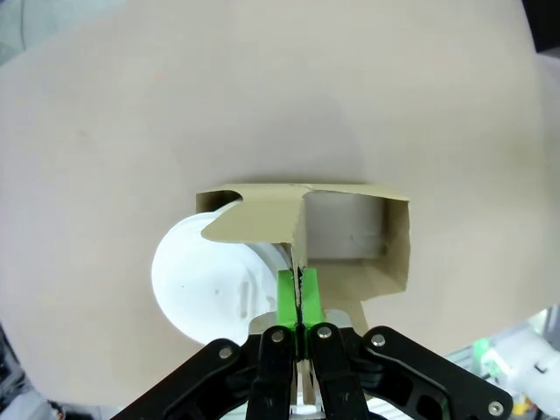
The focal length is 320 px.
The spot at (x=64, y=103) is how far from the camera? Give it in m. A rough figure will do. 0.35 m.
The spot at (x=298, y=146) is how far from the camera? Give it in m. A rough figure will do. 0.37 m.
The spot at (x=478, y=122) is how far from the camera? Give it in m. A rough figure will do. 0.36 m.
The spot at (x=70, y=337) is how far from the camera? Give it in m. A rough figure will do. 0.41 m.
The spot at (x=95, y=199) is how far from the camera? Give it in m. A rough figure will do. 0.37 m.
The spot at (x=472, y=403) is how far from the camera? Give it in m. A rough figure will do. 0.07 m.
